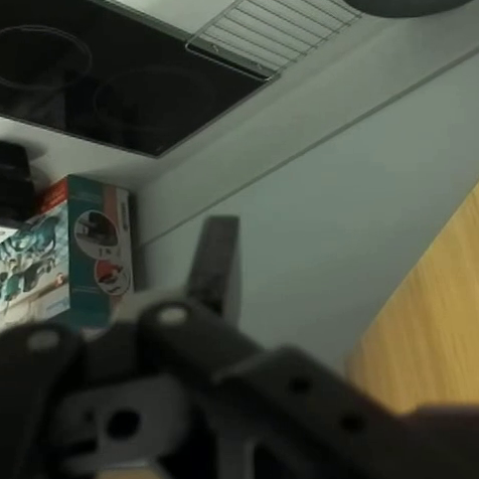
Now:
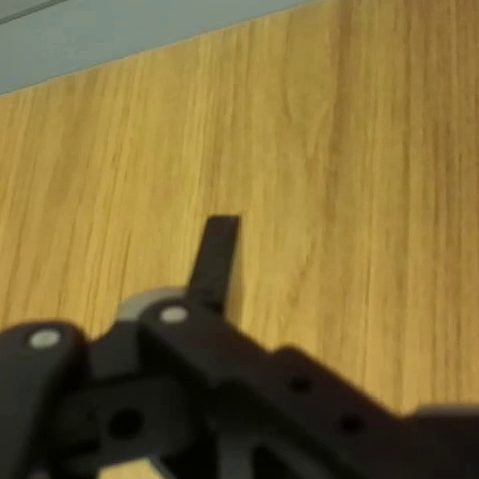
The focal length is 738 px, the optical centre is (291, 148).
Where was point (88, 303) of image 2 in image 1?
out of view
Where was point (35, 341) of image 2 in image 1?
on the gripper
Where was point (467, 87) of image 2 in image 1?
out of view
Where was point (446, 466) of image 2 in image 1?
on the gripper
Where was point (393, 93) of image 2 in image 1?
out of view
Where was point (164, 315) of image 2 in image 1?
on the gripper
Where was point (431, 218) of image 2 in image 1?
out of view
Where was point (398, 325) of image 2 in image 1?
out of view
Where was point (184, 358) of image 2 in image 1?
on the gripper
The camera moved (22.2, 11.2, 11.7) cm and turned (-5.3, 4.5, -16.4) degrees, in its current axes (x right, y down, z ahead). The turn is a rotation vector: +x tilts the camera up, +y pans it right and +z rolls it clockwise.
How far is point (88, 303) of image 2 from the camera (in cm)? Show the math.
In image 1: out of view, so can't triangulate
Estimated depth ≈ 28.1 cm
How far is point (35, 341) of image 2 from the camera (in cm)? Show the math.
In image 1: it moves with the camera, so can't triangulate
Estimated depth ≈ 10.6 cm
